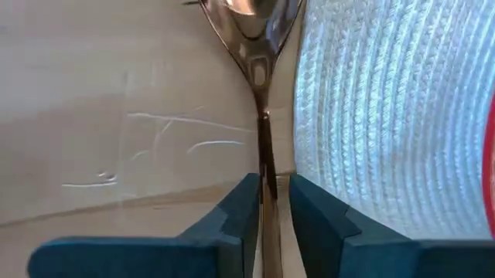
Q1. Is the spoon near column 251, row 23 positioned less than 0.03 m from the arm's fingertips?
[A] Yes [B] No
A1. [B] No

